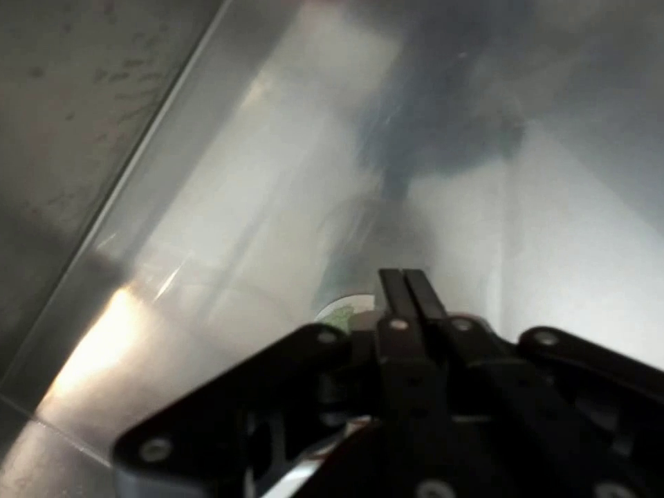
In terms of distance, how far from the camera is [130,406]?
29.8 cm

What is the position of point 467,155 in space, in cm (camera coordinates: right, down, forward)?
(5.6, -3.9, 21.5)

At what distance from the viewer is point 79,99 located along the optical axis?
13.7cm

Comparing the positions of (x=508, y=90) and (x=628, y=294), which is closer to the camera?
(x=508, y=90)

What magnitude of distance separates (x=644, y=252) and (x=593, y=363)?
13.7cm

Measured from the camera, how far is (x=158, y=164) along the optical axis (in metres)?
0.230

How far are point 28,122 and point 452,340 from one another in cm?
11.4

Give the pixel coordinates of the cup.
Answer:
[338,311]

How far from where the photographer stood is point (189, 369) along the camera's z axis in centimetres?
28.1

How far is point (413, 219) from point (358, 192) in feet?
0.091

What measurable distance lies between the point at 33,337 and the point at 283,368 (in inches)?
9.42

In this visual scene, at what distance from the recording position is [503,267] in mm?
235

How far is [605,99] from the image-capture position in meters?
0.201

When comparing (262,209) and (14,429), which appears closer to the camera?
(262,209)

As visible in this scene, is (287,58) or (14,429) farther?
(14,429)

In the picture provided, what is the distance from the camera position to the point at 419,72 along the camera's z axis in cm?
20.3

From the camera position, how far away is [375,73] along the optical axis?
20.5cm

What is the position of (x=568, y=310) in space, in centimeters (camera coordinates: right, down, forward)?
(10.9, 2.8, 24.1)
